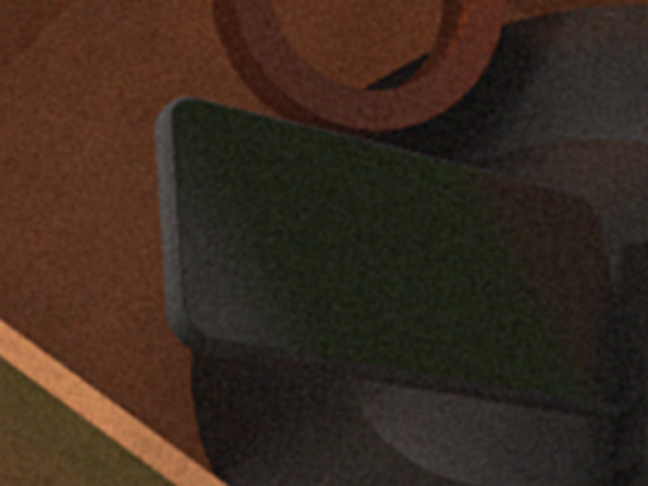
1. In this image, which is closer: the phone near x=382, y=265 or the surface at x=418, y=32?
Of the phone near x=382, y=265 and the surface at x=418, y=32, the camera is closer to the phone near x=382, y=265.
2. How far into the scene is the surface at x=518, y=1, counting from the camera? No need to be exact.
Looking through the camera, the surface at x=518, y=1 is about 64 centimeters away.
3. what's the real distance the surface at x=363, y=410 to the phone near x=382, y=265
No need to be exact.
The 3D distance between the surface at x=363, y=410 and the phone near x=382, y=265 comes to 9 centimeters.
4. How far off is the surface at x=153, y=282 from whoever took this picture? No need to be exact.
Seen from the camera, the surface at x=153, y=282 lies at a depth of 58 centimeters.
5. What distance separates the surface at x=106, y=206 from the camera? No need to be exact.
The picture puts the surface at x=106, y=206 at a depth of 59 centimeters.
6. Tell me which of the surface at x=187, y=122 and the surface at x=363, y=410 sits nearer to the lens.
Between the surface at x=187, y=122 and the surface at x=363, y=410, the one more in the foreground is the surface at x=187, y=122.
